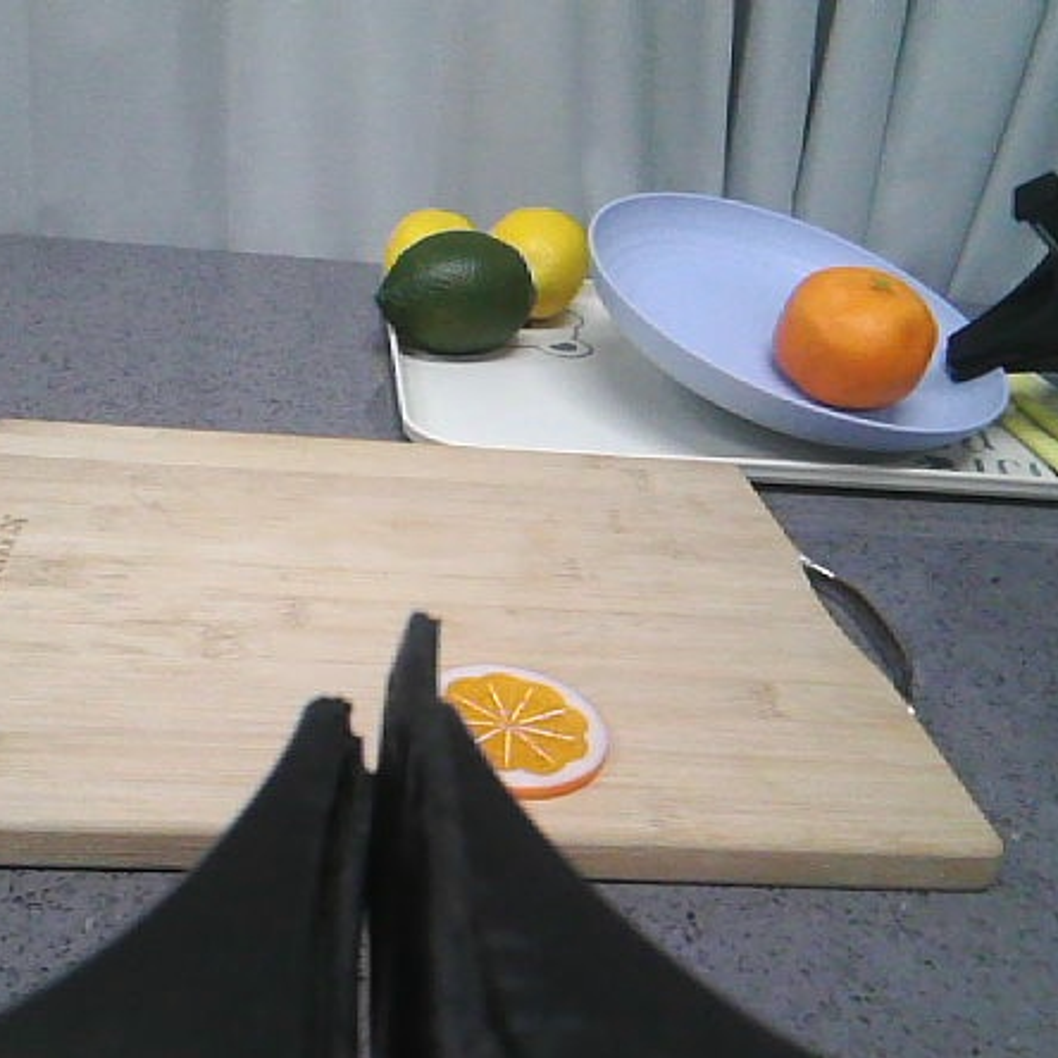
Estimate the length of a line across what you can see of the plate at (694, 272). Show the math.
True size ≈ 22.0 cm
Edges: (591, 242), (996, 415)
Size in the image = √((996 − 591)² + (415 − 242)²) = 440 px
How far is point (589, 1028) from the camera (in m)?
0.066
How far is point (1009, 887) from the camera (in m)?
0.335
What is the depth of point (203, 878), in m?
0.083
